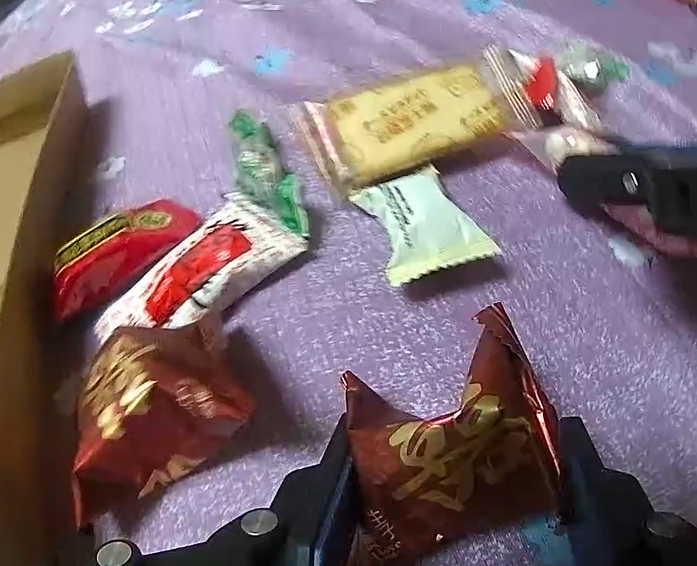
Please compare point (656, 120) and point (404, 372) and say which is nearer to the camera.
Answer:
point (404, 372)
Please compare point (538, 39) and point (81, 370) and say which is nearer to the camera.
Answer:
point (81, 370)
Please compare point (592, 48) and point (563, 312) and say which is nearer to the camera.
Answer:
point (563, 312)
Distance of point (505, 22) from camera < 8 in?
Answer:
No
